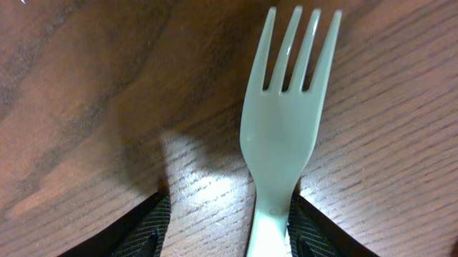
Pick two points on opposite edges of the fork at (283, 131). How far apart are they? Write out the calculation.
Physical size ≈ 2.5 cm
Edge pixels: (241, 123), (315, 138)
Apparent size = √((315 − 241)² + (138 − 123)²) = 76 px
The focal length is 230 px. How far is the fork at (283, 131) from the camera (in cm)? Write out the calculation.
Distance from the camera = focal length × physical size / apparent size = 230 × 2.5 / 76 = 7.6 cm
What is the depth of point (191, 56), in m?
0.073
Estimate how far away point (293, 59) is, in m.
0.071
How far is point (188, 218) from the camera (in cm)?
10.0
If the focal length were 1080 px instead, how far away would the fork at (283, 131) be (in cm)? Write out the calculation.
Distance from the camera = focal length × physical size / apparent size = 1080 × 2.5 / 76 = 35.5 cm
